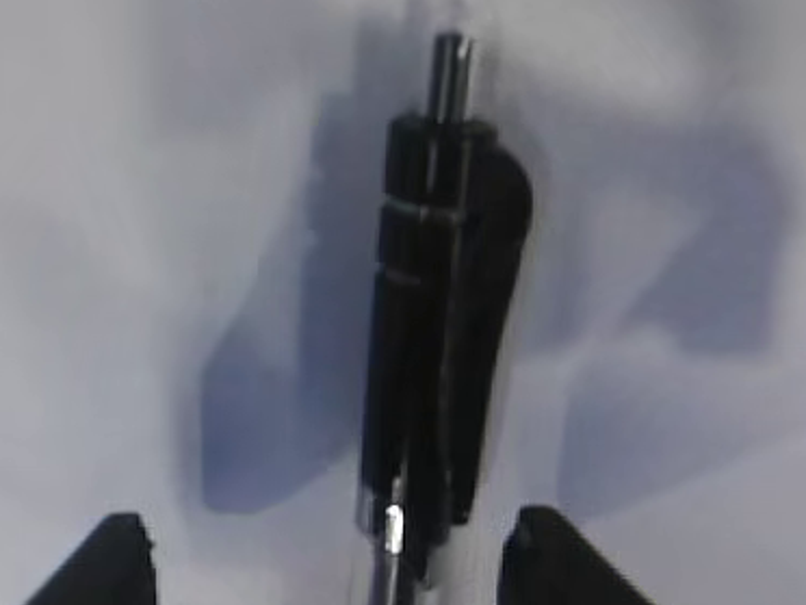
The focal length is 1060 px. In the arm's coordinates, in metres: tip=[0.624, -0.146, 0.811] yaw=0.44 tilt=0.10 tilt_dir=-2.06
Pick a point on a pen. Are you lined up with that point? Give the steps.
Pen: pixel (419, 493)
Going straight down, the gripper lands at: (327, 473)
Offset right in the image ≈ 0.012 m
Offset up in the image ≈ 0.003 m
Image right, in the arm's axes = (cos(yaw), sin(yaw)) = (cos(0.44), sin(0.44)) = (0.905, 0.426)
Image up, in the arm's axes = (-sin(yaw), cos(yaw)) = (-0.426, 0.905)
Move = offset right × image right + offset up × image up = 0.012 × (0.905, 0.426) + 0.003 × (-0.426, 0.905) = (0.010, 0.008) m
Goal = tip + move = (0.624, -0.146) + (0.010, 0.008) = (0.634, -0.138) m
Distance to move = √(0.010² + 0.008²) = 0.013 m
Lined up (within 0.02 m)? 0.013 < 0.02, so yes
